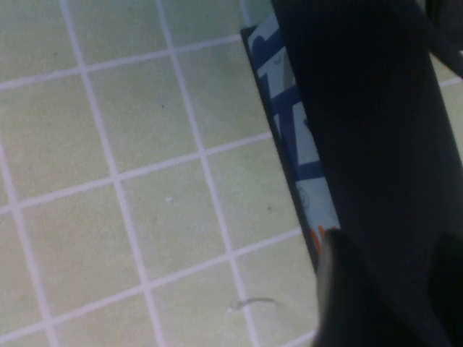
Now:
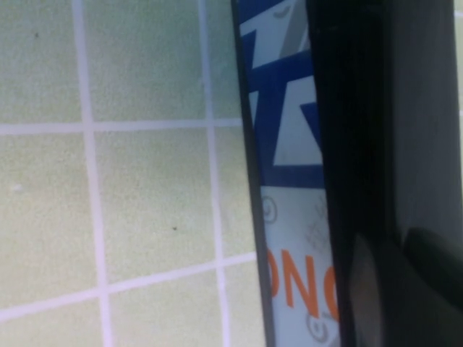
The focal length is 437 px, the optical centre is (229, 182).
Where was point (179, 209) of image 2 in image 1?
[269, 194]
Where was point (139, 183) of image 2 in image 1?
[239, 182]
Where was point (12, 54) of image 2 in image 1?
[151, 121]
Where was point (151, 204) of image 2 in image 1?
[250, 194]
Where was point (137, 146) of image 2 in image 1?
[233, 158]
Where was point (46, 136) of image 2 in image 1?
[179, 165]
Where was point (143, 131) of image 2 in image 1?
[235, 148]
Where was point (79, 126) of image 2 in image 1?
[197, 154]
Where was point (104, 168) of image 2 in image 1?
[216, 177]
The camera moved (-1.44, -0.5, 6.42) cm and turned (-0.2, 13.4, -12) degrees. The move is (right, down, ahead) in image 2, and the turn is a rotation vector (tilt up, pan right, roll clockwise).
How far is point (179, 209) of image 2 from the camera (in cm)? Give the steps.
Match in image 1: (269, 194)
Lens distortion: small
With the camera's turn undone = (269, 194) rotated by (0.2, -13.4, 12) degrees = (164, 190)
Parallax in y = 190 − 209 = -19 px
Pixels from centre = 190 − 182 = 8 px
Depth = (focal length × move down − pixels from centre × move ahead) ÷ parallax = (437 × (-0.5) − 8 × 6.42) ÷ (-19) = (-218.5 − 51.36) ÷ (-19) = -269.86 ÷ (-19) = 14.2 cm
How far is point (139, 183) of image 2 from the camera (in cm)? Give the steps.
Match in image 1: (239, 182)
Lens distortion: small
With the camera's turn undone = (239, 182) rotated by (0.2, -13.4, 12) degrees = (136, 172)
Parallax in y = 172 − 183 = -11 px
Pixels from centre = 172 − 182 = -10 px
Depth = (focal length × move down − pixels from centre × move ahead) ÷ parallax = (437 × (-0.5) − (-10) × 6.42) ÷ (-11) = (-218.5 − (-64.2)) ÷ (-11) = -154.3 ÷ (-11) = 14.0 cm
